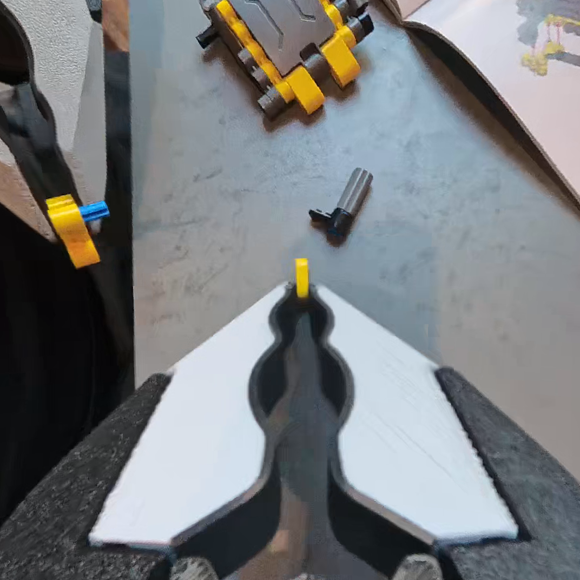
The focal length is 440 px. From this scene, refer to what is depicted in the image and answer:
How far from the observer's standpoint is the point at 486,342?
14.0cm

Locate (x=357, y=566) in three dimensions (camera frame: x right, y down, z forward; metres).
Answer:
(0.022, 0.090, 0.131)

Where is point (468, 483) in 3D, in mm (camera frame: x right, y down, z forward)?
(30, 33, 68)

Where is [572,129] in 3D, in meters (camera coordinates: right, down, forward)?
(0.090, -0.050, 0.142)

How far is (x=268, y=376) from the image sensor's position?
9.9 centimetres

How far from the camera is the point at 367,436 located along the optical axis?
0.253 feet

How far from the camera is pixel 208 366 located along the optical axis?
0.318 ft

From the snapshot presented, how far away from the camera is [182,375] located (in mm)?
94

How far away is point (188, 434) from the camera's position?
79 mm

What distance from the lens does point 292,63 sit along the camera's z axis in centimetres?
16.3

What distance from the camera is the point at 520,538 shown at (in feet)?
0.195

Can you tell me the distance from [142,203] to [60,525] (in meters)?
0.135

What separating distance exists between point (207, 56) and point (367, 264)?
108mm

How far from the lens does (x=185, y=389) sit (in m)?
0.090
